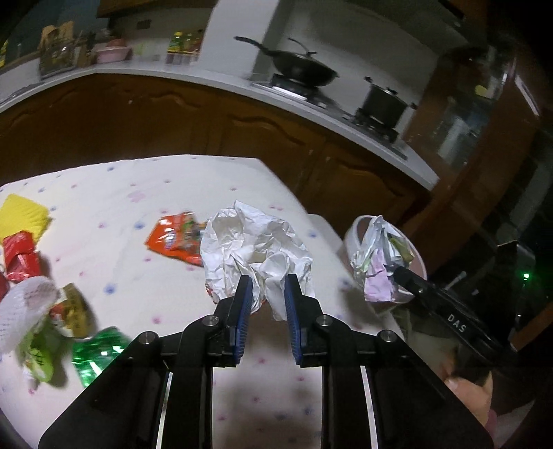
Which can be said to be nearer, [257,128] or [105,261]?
[105,261]

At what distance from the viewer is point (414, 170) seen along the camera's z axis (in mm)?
664

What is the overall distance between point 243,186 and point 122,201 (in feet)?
0.698

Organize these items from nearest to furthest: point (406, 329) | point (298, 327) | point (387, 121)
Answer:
point (298, 327) → point (387, 121) → point (406, 329)

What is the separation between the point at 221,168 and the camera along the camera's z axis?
0.407 meters

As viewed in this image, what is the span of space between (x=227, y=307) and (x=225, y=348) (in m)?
0.025

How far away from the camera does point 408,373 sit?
0.044 m

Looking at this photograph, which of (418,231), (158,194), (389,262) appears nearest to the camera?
(389,262)

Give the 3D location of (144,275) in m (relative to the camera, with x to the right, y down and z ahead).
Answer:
(-0.139, 0.056, 0.213)

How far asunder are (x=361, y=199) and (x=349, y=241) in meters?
0.534

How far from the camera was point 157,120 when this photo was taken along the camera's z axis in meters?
0.813

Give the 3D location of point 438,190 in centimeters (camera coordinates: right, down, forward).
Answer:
(69.6, -15.0, 64.8)

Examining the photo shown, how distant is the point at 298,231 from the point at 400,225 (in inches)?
30.74

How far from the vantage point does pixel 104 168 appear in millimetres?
305

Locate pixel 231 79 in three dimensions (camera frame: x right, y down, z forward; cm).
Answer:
(-15.1, -64.1, 75.6)

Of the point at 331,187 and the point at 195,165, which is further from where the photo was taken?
the point at 331,187

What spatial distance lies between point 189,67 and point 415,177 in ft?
4.032

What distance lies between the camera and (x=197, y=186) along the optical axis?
349 millimetres

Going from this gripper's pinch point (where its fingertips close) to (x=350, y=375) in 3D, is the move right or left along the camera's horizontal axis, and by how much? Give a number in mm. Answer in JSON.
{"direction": "right", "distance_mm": 25}

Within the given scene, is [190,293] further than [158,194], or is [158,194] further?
[158,194]

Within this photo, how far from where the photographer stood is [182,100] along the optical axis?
29.22 inches

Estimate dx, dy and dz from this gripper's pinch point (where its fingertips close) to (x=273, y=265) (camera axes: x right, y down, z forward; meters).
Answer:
(0.005, -0.010, 0.005)

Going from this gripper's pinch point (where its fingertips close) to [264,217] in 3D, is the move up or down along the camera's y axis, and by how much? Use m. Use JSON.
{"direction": "up", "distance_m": 0.042}

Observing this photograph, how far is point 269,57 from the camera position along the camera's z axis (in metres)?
0.854

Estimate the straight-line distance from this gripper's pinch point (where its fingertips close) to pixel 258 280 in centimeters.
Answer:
0.5

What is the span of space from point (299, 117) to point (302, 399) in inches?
30.77

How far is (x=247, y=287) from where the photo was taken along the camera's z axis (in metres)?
0.108
